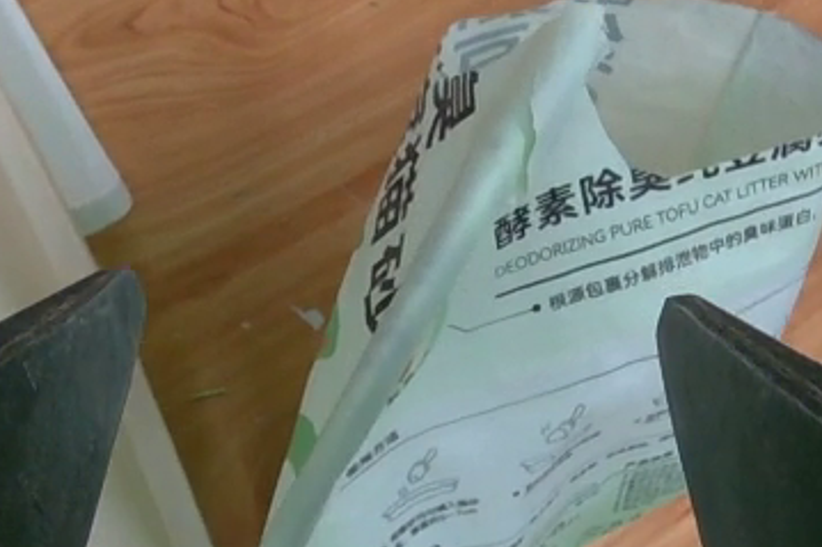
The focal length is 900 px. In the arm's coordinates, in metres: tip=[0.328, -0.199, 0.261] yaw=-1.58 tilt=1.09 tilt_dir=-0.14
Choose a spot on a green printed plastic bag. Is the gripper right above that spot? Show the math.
Green printed plastic bag: at (612, 154)
Where the gripper would land: (265, 339)
Error right in the picture ≈ 0.070 m
Error up in the picture ≈ 0.044 m
Picture right, in the arm's axes = (cos(yaw), sin(yaw)) = (cos(-1.58), sin(-1.58)) = (-0.009, -1.000)
Picture up, in the arm's axes = (-sin(yaw), cos(yaw)) = (1.000, -0.009)
Move = error right · picture right + error up · picture up = 0.070 · (-0.009, -1.000) + 0.044 · (1.000, -0.009) = (0.043, -0.070) m
New position = tip + move = (0.328, -0.199) + (0.043, -0.070) = (0.371, -0.269) m
Distance to move = √(0.043² + (-0.070)²) = 0.082 m
Lined up (within 0.02 m)? 0.082 ≥ 0.02, so no
